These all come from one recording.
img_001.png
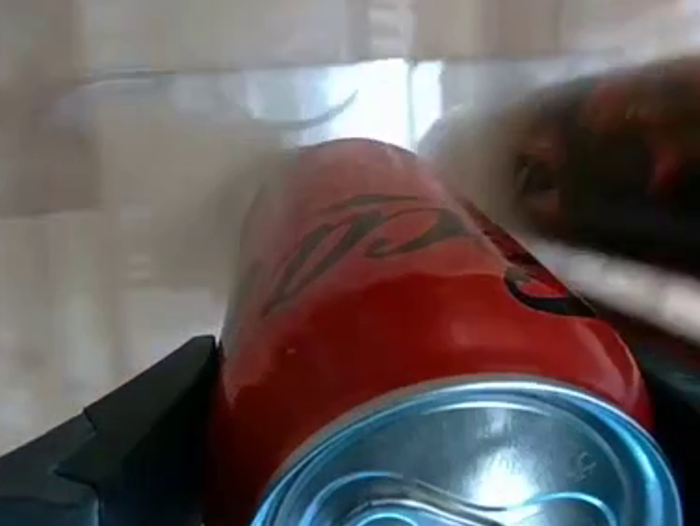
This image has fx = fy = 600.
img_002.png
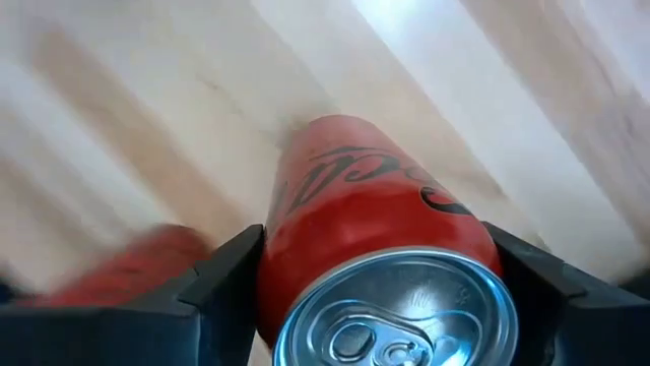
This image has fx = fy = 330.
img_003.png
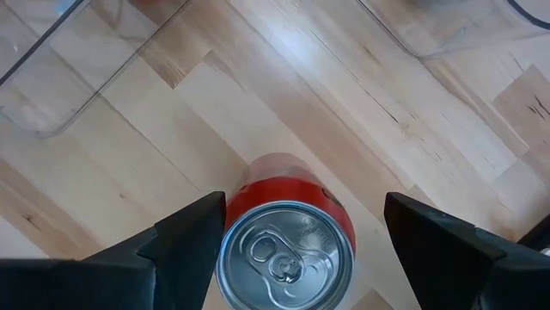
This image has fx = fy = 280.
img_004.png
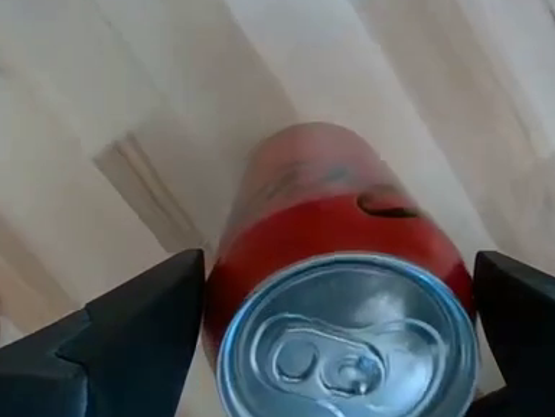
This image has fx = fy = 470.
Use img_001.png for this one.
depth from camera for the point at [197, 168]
8.0 inches

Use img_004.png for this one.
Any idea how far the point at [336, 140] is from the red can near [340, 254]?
3.6 inches

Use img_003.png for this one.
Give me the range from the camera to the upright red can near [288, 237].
4.2 inches

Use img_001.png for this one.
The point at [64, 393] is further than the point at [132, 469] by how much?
5.4 inches

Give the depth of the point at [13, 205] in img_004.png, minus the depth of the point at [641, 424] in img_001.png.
5.4 inches

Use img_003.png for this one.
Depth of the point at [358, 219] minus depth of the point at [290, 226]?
4.9 inches

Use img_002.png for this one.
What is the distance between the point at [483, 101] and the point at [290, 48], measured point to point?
4.4 inches

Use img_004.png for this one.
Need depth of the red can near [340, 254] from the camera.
3.5 inches

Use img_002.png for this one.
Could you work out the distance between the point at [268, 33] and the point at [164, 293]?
6.2 inches

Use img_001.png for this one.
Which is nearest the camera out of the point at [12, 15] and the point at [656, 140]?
the point at [656, 140]

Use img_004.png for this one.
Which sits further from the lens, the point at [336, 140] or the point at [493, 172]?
the point at [493, 172]

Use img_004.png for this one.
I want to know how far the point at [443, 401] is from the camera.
3.8 inches

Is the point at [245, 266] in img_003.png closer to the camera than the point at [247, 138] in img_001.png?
yes

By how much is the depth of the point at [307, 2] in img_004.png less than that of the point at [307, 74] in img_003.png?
1.4 inches

